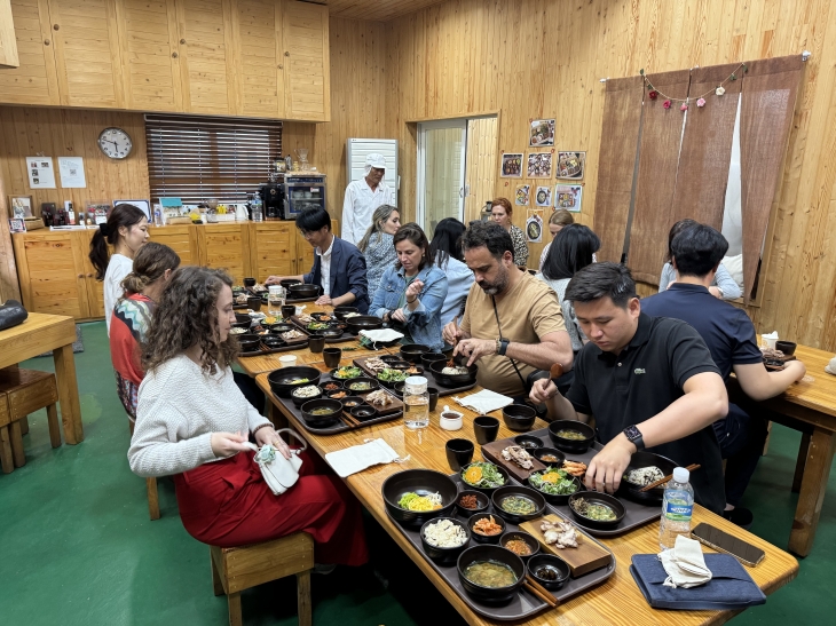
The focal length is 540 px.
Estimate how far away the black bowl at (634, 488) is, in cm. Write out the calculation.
Endpoints: (658, 454), (637, 502)
Actual size ≈ 15.5 cm
Apparent size = √((658 - 637)² + (502 - 454)²) = 52 px
Depth = focal length × actual size / apparent size = 540 × 15.5 / 52 = 161.0 cm
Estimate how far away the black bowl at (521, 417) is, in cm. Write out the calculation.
Endpoints: (502, 416), (536, 416)
Actual size ≈ 12.6 cm
Apparent size = 536 - 502 = 34 px
Depth = focal length × actual size / apparent size = 540 × 12.6 / 34 = 200.1 cm
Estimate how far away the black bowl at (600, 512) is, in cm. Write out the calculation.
Endpoints: (568, 499), (625, 513)
Actual size ≈ 16.2 cm
Apparent size = √((625 - 568)² + (513 - 499)²) = 59 px
Depth = focal length × actual size / apparent size = 540 × 16.2 / 59 = 148.3 cm
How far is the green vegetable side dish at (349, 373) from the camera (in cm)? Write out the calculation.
Endpoints: (331, 375), (361, 370)
Actual size ≈ 14.3 cm
Apparent size = √((361 - 331)² + (375 - 370)²) = 30 px
Depth = focal length × actual size / apparent size = 540 × 14.3 / 30 = 257.4 cm
